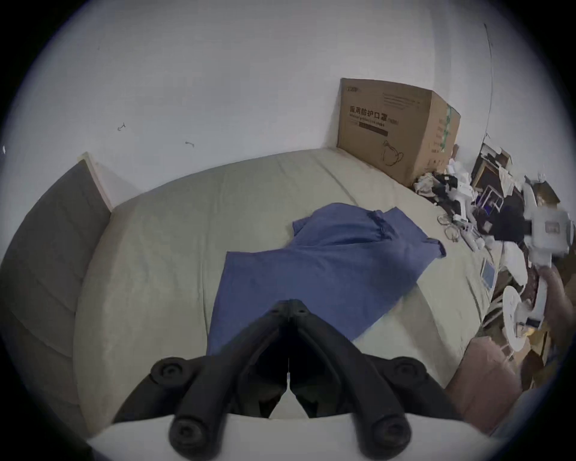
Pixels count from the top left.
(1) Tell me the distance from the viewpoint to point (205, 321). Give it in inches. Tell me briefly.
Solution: The range from the camera to point (205, 321) is 11.3 in.
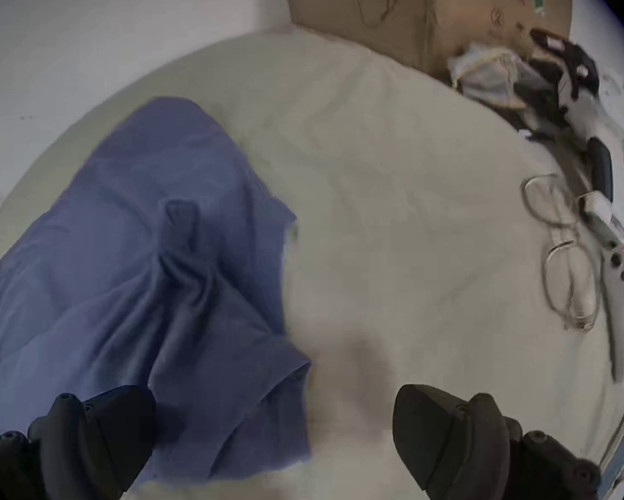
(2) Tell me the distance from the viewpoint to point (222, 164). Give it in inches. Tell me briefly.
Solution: The range from the camera to point (222, 164) is 7.1 in.
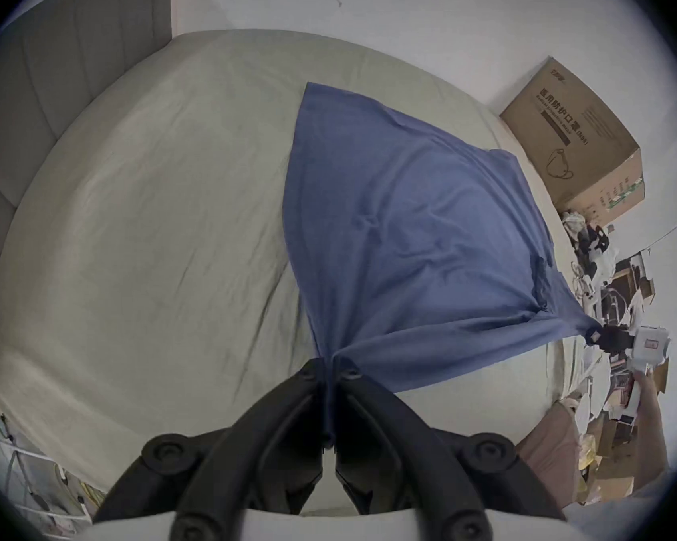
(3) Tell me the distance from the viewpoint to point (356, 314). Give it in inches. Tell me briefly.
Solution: The range from the camera to point (356, 314) is 8.5 in.
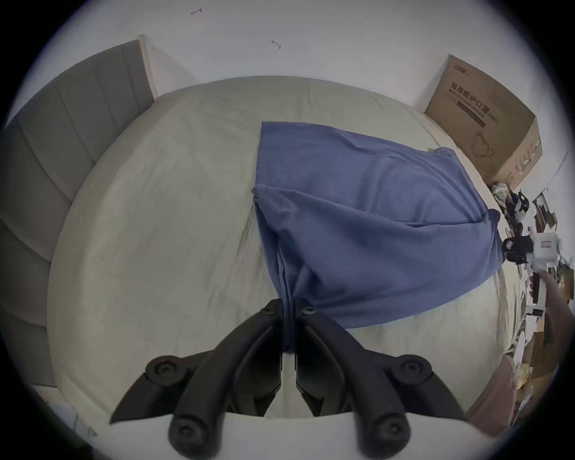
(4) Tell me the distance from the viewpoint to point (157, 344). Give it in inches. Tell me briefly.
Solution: The range from the camera to point (157, 344) is 4.6 in.
